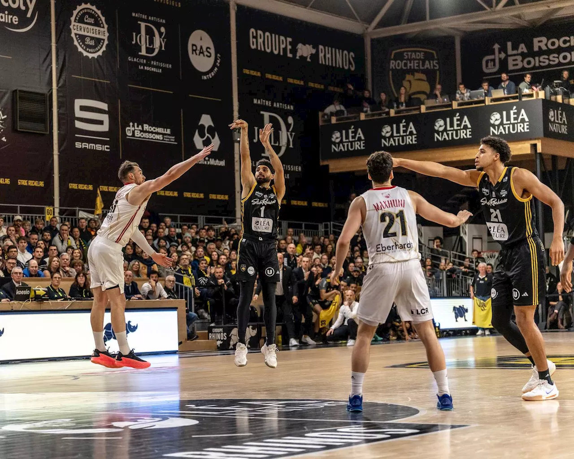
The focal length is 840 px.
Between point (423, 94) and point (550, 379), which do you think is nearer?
point (550, 379)

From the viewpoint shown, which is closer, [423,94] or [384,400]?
[384,400]

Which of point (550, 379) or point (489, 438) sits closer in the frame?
point (489, 438)

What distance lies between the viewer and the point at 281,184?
9.54 meters

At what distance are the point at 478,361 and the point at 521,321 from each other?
4669mm

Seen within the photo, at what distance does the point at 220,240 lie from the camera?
2269 cm

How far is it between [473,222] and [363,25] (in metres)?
8.79

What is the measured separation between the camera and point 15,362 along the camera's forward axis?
48.2 ft

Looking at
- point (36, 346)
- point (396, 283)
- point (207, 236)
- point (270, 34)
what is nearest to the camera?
point (396, 283)

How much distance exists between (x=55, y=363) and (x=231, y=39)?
1658cm

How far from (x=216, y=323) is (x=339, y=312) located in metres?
2.81

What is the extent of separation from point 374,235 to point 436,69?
28225mm

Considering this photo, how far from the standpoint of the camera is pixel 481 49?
1294 inches

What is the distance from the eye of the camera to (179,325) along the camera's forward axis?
688 inches

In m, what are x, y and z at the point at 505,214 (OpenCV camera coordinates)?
(1.78, -0.12, 6.87)

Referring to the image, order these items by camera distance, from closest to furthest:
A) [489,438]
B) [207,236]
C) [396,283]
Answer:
[489,438]
[396,283]
[207,236]

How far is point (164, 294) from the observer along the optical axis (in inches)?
695

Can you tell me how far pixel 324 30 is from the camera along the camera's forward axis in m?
31.5

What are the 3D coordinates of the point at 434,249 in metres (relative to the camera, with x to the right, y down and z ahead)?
(5.08, 0.69, 28.97)

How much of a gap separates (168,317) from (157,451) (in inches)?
495

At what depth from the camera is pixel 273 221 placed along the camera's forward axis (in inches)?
381

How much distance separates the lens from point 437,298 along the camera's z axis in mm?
22234

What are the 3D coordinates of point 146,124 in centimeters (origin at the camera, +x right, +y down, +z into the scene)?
(-419, -315, 2523)
